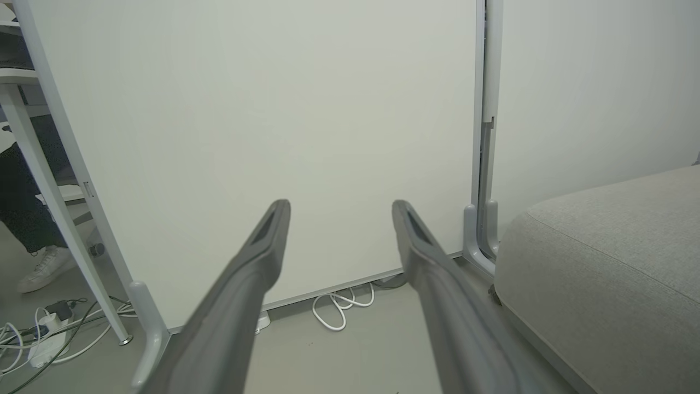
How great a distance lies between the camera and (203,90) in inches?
22.12

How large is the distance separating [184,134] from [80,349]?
792 millimetres

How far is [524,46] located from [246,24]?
70.5 cm

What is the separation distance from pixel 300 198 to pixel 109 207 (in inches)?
16.97

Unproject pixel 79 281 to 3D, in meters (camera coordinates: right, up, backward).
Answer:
(-1.214, -0.414, -1.128)

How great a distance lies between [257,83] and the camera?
0.583m

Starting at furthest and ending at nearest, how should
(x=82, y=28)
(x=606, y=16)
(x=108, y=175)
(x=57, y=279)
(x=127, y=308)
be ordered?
(x=57, y=279) → (x=127, y=308) → (x=606, y=16) → (x=108, y=175) → (x=82, y=28)

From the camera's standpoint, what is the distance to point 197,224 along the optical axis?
643 mm

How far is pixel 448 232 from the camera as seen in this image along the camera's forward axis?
0.841 meters

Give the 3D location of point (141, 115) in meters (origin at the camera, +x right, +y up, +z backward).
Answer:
(-0.440, 0.155, -0.547)

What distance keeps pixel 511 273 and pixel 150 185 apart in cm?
82.2

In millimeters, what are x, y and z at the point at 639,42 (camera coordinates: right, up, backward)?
(909, 463, -780)

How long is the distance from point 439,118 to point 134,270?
86.9 centimetres

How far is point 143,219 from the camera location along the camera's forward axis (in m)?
0.609

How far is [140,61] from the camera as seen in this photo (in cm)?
51.8

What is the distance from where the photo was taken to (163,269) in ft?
2.151

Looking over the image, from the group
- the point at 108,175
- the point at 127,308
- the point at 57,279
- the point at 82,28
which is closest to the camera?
the point at 82,28

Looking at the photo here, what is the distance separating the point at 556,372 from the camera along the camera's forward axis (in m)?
0.548

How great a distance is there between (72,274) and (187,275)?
1.062m

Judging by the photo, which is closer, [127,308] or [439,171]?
[439,171]

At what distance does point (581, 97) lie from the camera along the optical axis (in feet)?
2.615

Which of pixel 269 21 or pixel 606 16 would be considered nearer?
pixel 269 21
